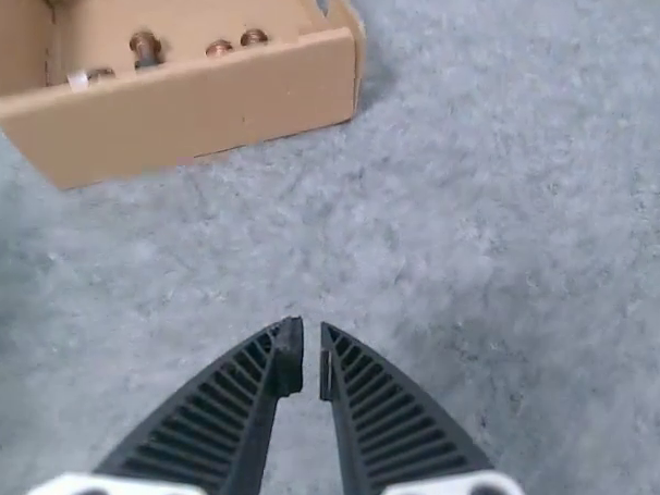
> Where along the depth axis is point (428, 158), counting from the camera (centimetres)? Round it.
Point (428, 158) sits about 30cm away.
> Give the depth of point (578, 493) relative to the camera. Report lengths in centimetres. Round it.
Maybe 21cm.
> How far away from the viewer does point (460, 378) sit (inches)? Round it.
It's 9in away.
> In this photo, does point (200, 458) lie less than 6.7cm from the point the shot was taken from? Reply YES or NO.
NO.
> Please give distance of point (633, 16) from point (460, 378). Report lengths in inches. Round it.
Roughly 12in in a straight line.
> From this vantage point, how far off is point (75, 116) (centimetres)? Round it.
It's roughly 26cm from the lens.
